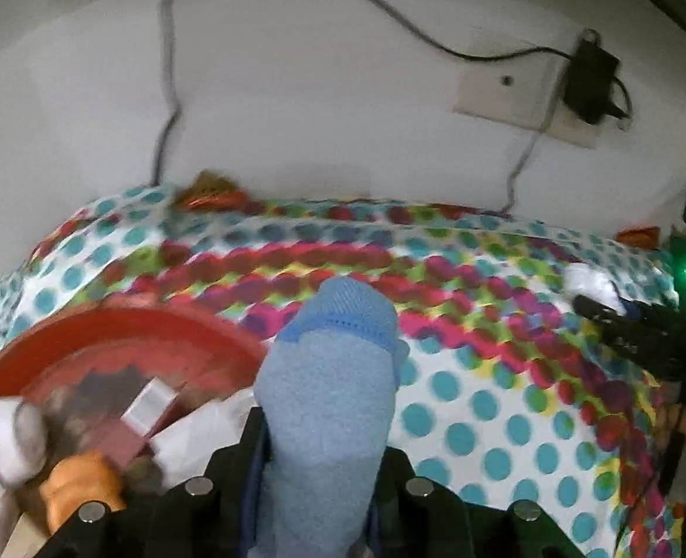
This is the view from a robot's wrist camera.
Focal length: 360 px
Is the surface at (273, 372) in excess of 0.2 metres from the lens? nope
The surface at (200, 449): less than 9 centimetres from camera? nope
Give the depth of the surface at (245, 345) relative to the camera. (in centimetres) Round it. Close to 21 centimetres.
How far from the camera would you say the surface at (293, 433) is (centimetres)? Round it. The camera is 9 centimetres from the surface at (293, 433).
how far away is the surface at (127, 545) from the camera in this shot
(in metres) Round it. That's 0.05 metres.
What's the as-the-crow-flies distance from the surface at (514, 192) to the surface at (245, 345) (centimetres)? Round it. It comes to 33 centimetres.
